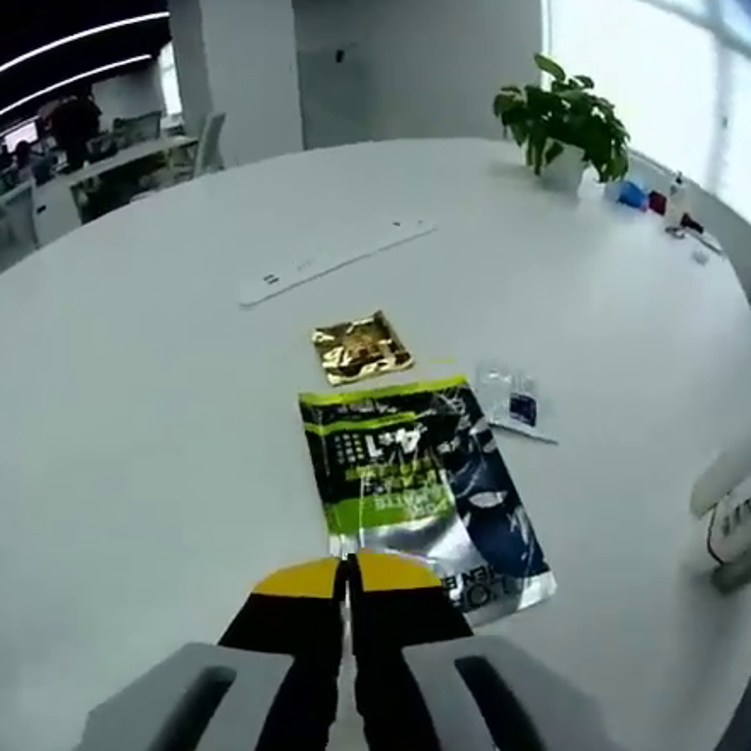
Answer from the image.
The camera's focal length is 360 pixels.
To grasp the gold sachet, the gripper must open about 6.3 centimeters.
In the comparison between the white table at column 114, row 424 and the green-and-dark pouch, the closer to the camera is the green-and-dark pouch.
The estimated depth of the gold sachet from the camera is 27.0 centimeters.
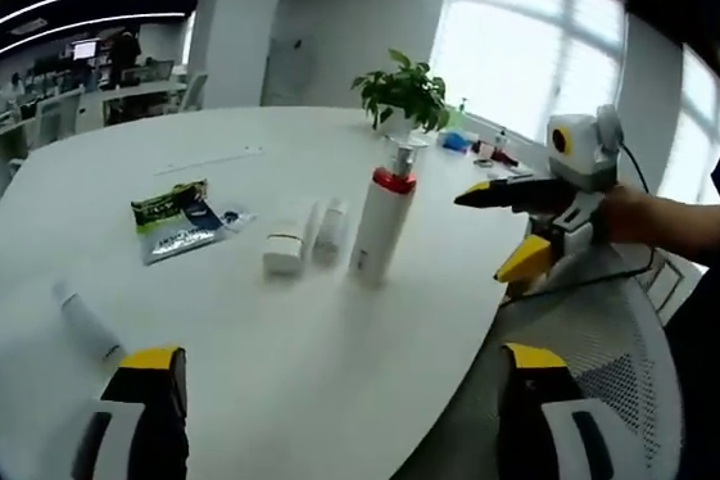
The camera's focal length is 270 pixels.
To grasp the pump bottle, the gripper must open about 4.2 centimeters.
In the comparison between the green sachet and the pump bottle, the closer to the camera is the pump bottle.
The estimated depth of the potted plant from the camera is 88.6 centimeters.
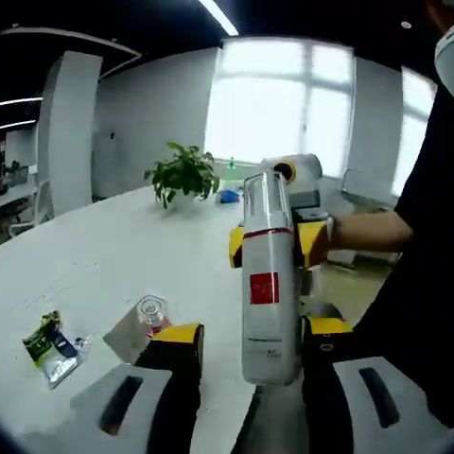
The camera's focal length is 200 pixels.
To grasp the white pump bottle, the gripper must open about 2.7 centimeters.
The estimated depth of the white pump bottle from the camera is 9.6 centimeters.
